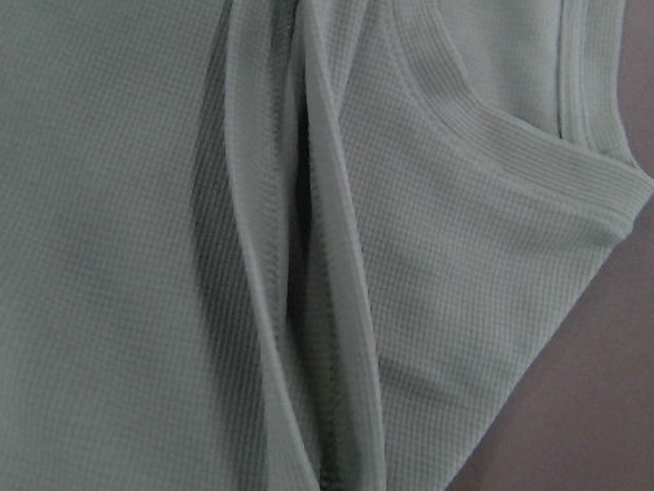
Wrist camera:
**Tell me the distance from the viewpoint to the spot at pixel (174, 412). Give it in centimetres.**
17.9

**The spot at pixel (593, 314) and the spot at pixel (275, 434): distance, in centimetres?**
12.5

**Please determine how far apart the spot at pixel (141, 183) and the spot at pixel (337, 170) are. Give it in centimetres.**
6.3

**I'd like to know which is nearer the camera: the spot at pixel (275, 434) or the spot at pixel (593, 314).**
spot at pixel (275, 434)

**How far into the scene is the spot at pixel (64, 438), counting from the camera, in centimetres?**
17.7

